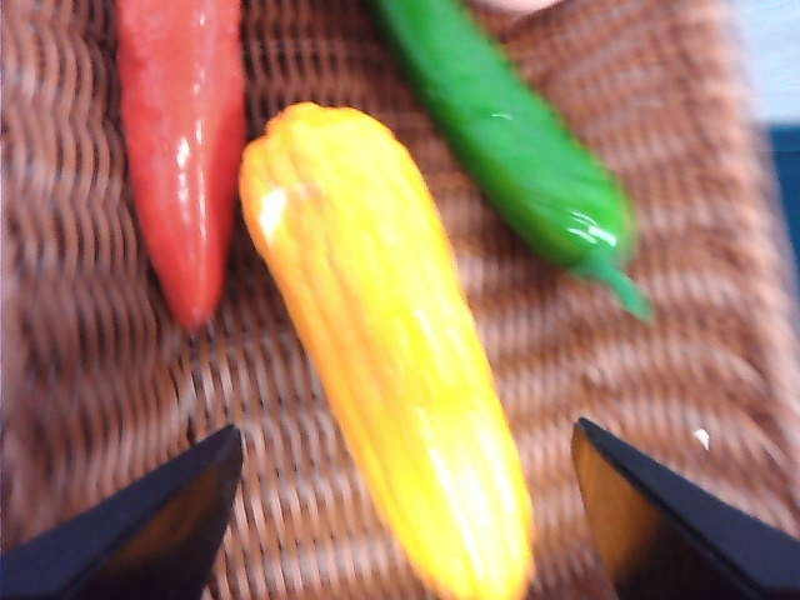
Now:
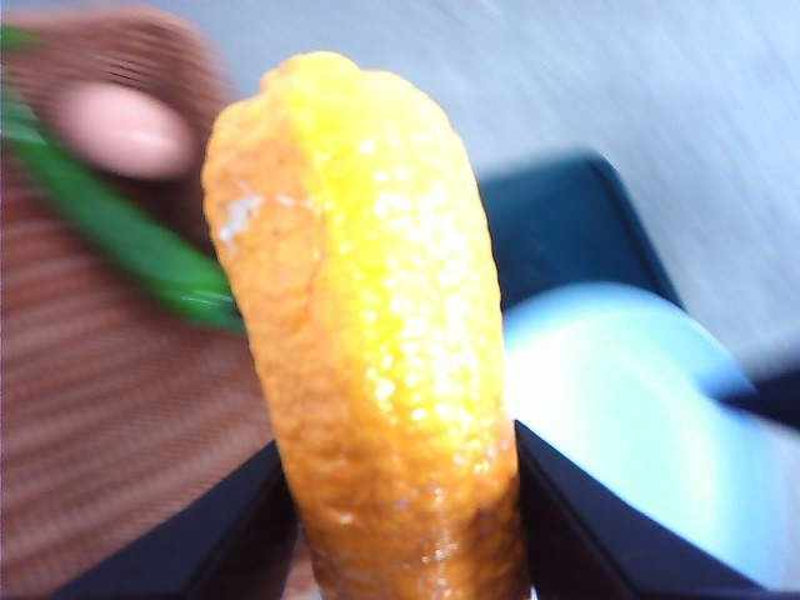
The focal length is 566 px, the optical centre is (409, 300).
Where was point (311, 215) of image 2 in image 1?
moved
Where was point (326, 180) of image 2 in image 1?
moved
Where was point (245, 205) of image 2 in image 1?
moved
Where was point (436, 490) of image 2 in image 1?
moved
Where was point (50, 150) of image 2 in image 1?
out of view
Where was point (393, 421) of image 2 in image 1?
moved
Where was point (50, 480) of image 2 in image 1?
[304, 444]
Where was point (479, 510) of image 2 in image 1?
moved
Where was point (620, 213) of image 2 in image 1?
out of view
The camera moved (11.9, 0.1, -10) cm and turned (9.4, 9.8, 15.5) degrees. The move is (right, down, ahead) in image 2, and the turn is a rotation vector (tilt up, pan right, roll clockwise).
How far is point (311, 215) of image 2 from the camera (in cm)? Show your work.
Match in image 1: it moved, so can't triangulate
Estimated depth ~ 8.0 cm
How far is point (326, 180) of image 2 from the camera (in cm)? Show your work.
Match in image 1: it moved, so can't triangulate
Estimated depth ~ 8.0 cm
